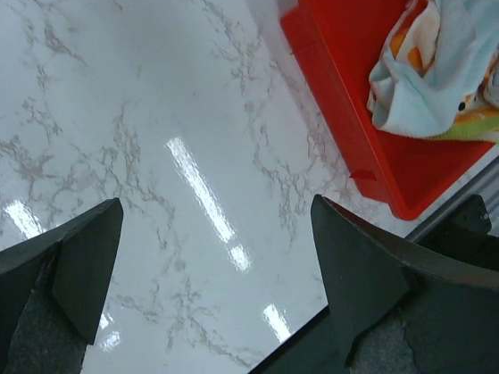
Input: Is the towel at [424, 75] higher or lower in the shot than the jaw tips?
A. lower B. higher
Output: B
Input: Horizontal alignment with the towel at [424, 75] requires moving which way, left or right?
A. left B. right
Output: B
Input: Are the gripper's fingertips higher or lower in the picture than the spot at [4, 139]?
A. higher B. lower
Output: B
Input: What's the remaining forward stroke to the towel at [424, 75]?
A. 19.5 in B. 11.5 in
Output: B
